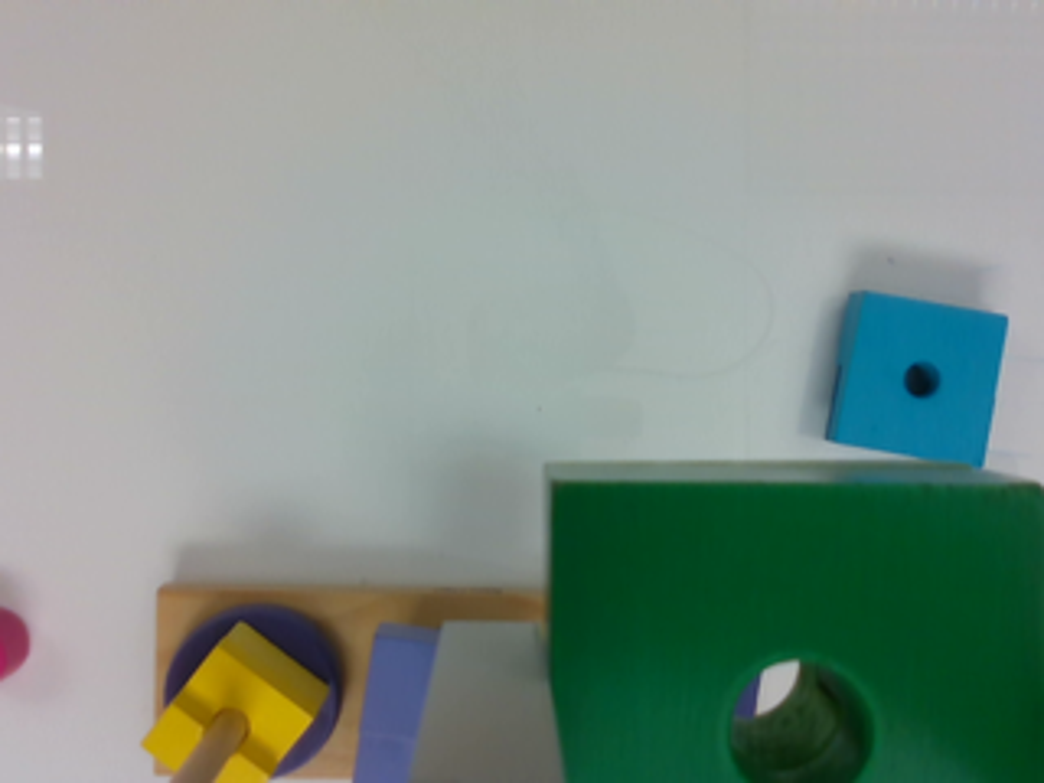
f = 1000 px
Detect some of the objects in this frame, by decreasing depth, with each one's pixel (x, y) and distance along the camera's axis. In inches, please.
1. blue square block: [915, 376], 18.4 in
2. pink round object: [14, 637], 18.2 in
3. wooden peg board: [350, 618], 18.1 in
4. purple round disc: [285, 628], 17.4 in
5. yellow block: [246, 673], 16.2 in
6. purple block: [402, 657], 15.3 in

